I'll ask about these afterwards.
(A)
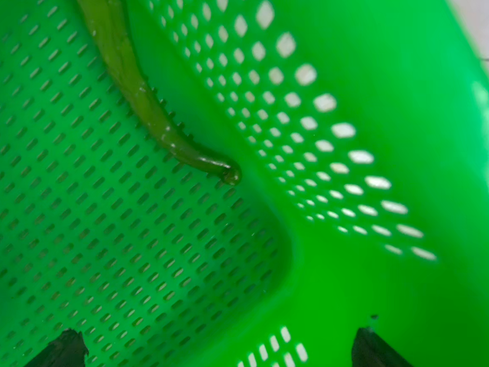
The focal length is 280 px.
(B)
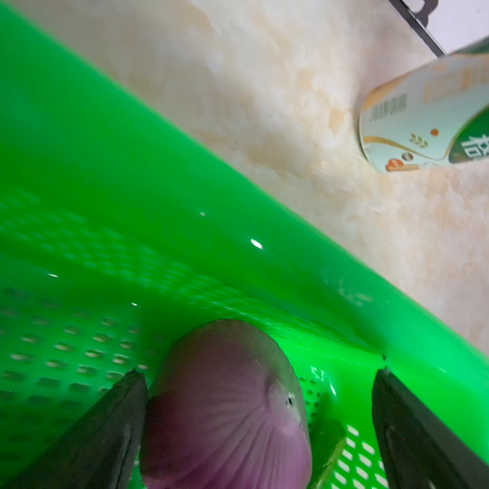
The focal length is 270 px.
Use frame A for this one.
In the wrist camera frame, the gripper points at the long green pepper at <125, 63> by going up.
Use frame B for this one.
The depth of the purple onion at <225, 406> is 9.4 centimetres.
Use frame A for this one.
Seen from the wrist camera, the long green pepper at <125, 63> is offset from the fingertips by 3.7 centimetres left.
